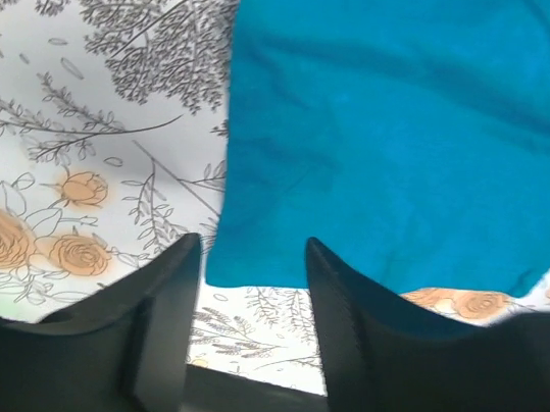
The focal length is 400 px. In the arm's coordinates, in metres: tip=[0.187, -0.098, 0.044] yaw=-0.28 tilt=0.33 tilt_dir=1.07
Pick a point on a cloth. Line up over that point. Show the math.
Cloth: at (409, 111)
Where the gripper would land: (245, 199)
Gap right in the image: about 0.064 m
Gap up in the image: about 0.040 m
Image right, in the arm's axes = (cos(yaw), sin(yaw)) = (cos(-0.28), sin(-0.28)) = (0.961, -0.276)
Image up, in the arm's axes = (-sin(yaw), cos(yaw)) = (0.276, 0.961)
Move = gap right * image right + gap up * image up = 0.064 * (0.961, -0.276) + 0.040 * (0.276, 0.961) = (0.073, 0.021) m
New position = tip + move = (0.187, -0.098) + (0.073, 0.021) = (0.260, -0.077) m
Distance to move = sqrt(0.073^2 + 0.021^2) = 0.076 m
Lined up to begin with (within 0.02 m)? 0.076 >= 0.02, so no
